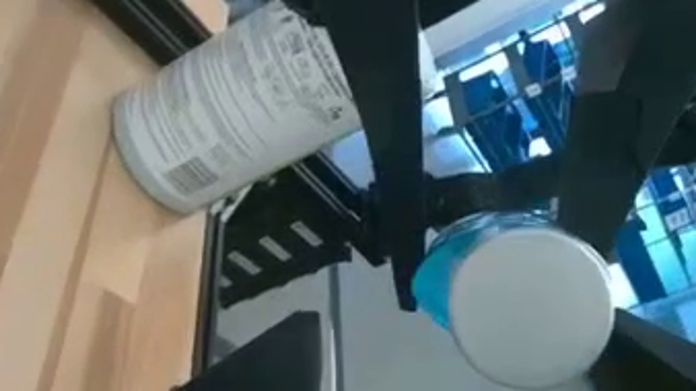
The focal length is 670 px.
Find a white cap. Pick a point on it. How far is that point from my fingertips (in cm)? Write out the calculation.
Where the fingertips would meet: at (465, 328), depth ≈ 11.0 cm
White cap: at (530, 291), depth ≈ 9.5 cm
Forward = object depth - fingertip depth = 9.5 - 11.0 = -1.5 cm
Right of the fingertips ≈ 0.8 cm
Down from the fingertips ≈ -0.8 cm
Straight-line distance = √(forward² + right² + down²) = √((-1.5)² + 0.8² + (-0.8)²) = 1.9 cm
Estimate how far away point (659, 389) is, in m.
0.084
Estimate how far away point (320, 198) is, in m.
0.704
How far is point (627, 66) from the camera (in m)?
0.131
